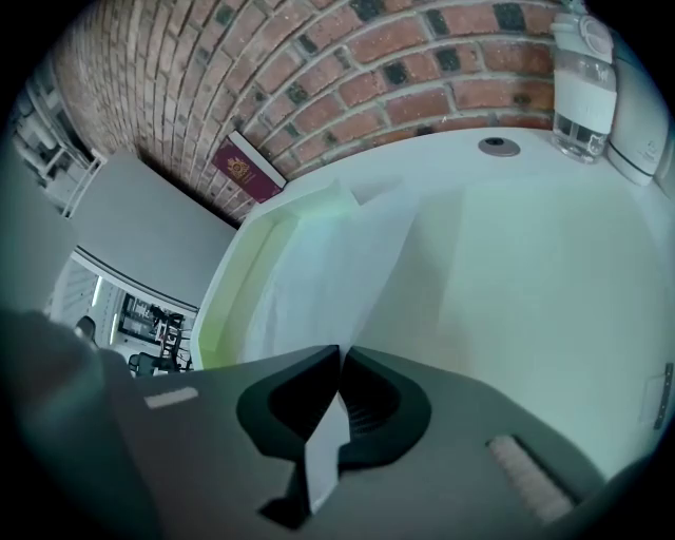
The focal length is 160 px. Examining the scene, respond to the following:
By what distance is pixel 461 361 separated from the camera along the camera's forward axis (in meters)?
0.085

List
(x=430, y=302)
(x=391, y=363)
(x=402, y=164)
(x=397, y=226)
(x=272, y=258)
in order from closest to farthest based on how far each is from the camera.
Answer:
(x=391, y=363)
(x=430, y=302)
(x=397, y=226)
(x=402, y=164)
(x=272, y=258)

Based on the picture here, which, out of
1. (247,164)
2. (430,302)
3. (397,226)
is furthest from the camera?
(247,164)

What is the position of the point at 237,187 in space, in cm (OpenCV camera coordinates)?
(-41.5, -32.6, 54.4)

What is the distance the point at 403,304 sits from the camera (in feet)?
0.414

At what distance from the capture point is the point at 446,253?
0.405 ft

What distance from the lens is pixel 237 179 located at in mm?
423

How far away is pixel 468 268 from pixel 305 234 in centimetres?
22.2

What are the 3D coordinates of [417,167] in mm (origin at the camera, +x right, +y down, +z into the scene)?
(108, -140, 189)

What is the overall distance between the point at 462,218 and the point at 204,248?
0.996 metres

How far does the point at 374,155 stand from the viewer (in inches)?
10.24

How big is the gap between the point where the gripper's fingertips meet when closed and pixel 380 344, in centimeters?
4.5

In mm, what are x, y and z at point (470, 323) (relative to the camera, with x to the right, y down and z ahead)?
(94, 40, 92)

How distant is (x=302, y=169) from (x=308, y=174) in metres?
0.027

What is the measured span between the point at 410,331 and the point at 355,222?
14.4 cm

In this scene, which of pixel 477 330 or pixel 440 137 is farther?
pixel 440 137

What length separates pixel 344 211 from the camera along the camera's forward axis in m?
0.222

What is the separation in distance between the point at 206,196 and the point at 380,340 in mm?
1049

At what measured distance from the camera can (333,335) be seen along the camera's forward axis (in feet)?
0.488

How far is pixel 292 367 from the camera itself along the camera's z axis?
69 mm

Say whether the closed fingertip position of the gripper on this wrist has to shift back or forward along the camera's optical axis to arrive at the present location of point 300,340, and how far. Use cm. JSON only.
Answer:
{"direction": "forward", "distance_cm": 6.2}

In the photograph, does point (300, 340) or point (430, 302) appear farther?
point (300, 340)

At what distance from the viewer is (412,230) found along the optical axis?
0.151 meters

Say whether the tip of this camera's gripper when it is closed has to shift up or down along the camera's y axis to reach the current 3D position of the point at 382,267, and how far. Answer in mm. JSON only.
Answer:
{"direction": "up", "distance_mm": 53}

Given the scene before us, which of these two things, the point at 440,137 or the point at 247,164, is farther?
the point at 247,164

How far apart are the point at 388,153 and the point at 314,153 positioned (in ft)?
0.625

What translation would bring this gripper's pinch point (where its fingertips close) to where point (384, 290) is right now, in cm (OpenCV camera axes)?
(4.8, -3.2, 3.5)
